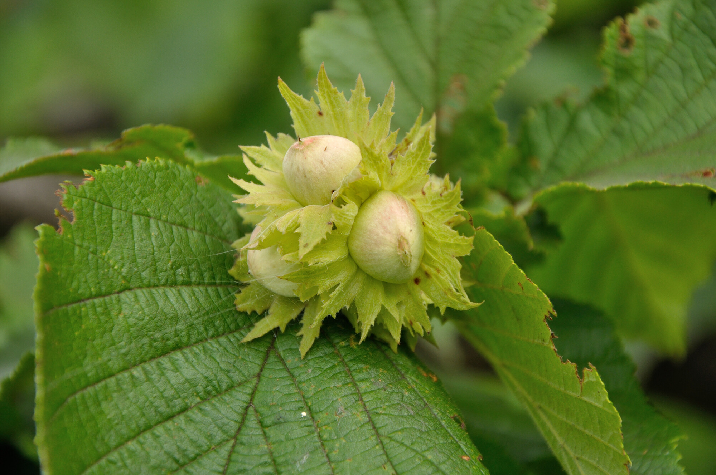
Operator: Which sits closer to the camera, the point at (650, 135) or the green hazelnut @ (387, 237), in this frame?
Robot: green hazelnut @ (387, 237)
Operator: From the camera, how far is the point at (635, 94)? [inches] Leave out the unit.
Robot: 7.4
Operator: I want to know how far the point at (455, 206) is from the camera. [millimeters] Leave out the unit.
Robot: 142
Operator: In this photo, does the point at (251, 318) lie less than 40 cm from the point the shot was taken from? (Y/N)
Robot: Y
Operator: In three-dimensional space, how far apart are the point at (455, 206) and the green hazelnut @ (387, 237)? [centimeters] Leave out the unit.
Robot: 1.6
